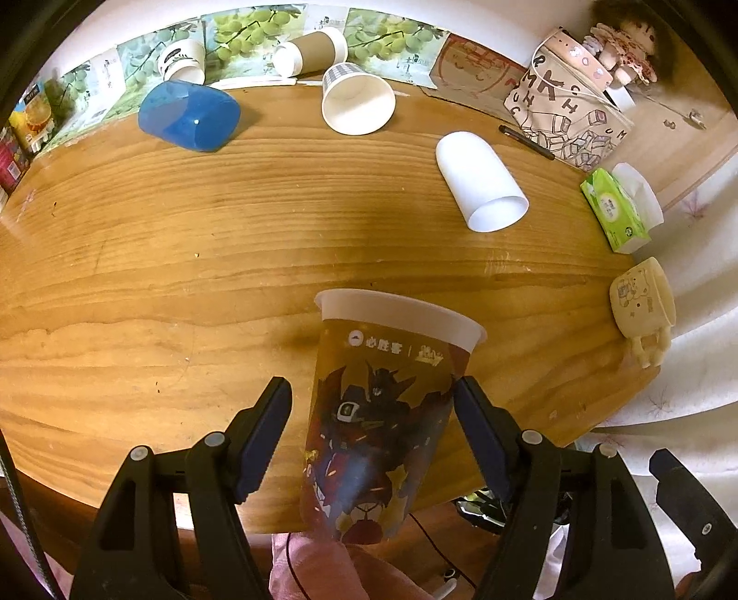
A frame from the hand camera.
Of the two, the surface at column 329, row 485 and the surface at column 265, row 147, the farther is the surface at column 265, row 147.
The distance from the camera to the surface at column 434, row 182 comes out to 25cm.
The distance between the lens and the surface at column 436, row 226 is 23cm.
The 3D distance between the surface at column 329, row 485 and the surface at column 265, row 147 comes to 27cm.
Comparing the surface at column 329, row 265 and the surface at column 358, row 333, the smaller distance from the camera belongs to the surface at column 358, row 333.
